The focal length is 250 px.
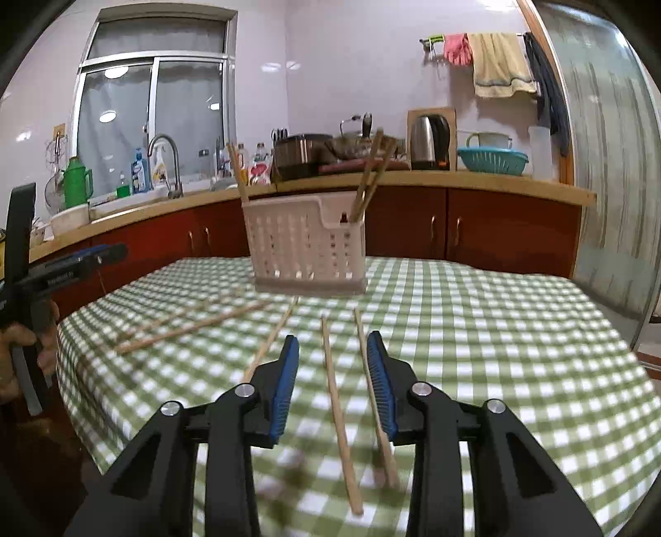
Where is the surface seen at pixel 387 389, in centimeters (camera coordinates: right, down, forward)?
(1.9, 3.8, 8.1)

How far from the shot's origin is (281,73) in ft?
4.633

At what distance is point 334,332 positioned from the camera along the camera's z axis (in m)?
0.285

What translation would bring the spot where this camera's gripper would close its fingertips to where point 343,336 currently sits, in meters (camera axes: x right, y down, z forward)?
(0.012, 0.026, 0.149)

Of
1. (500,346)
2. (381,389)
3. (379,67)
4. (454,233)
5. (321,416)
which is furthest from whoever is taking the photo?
(379,67)

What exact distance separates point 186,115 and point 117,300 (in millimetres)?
1469

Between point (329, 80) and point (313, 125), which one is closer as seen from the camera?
point (329, 80)

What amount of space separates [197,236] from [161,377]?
2.371ft

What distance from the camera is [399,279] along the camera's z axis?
0.418m

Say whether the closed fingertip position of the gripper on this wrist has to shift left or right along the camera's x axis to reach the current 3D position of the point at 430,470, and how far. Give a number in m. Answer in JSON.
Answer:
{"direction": "right", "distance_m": 0.023}

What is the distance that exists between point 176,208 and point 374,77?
1214 mm

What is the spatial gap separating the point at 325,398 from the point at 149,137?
163.7 centimetres

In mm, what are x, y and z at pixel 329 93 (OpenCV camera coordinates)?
(-17, -1179, 1286)

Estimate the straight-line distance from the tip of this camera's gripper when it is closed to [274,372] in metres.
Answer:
0.045

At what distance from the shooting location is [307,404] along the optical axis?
0.607ft

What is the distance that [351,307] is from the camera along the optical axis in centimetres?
34.0

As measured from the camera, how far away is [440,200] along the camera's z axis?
1.983 feet

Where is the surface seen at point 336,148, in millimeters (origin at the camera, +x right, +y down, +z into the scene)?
(17, -559, 979)

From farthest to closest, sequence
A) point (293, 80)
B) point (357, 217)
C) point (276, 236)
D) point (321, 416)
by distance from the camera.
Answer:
point (293, 80) → point (276, 236) → point (357, 217) → point (321, 416)

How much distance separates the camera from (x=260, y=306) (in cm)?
35.9

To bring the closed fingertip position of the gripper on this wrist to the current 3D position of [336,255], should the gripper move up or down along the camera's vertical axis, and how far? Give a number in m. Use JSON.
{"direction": "up", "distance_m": 0.071}

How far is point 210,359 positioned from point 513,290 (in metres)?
0.441

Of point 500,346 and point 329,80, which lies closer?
point 500,346

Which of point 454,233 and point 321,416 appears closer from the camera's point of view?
point 321,416

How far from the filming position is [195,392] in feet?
0.641

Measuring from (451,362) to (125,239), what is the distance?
89.8cm

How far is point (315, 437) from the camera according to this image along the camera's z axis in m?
0.155
